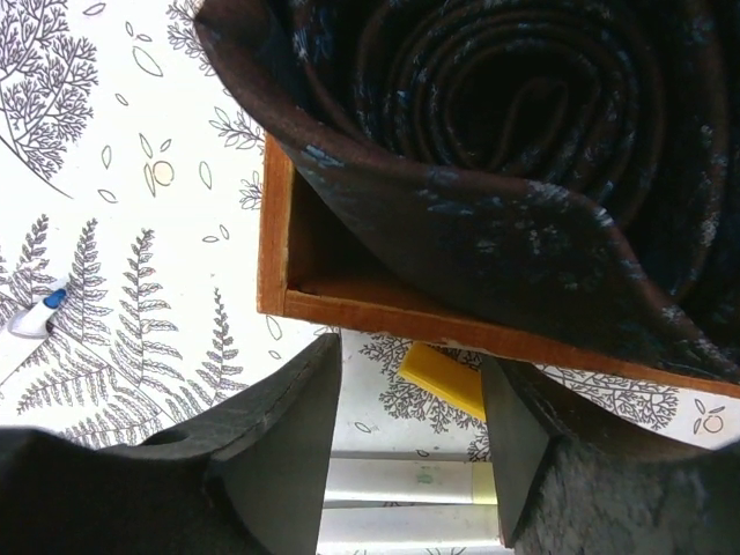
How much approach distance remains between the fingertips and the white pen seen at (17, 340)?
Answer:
0.8 cm
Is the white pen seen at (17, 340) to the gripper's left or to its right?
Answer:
left
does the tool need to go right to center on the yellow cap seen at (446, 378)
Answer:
yep
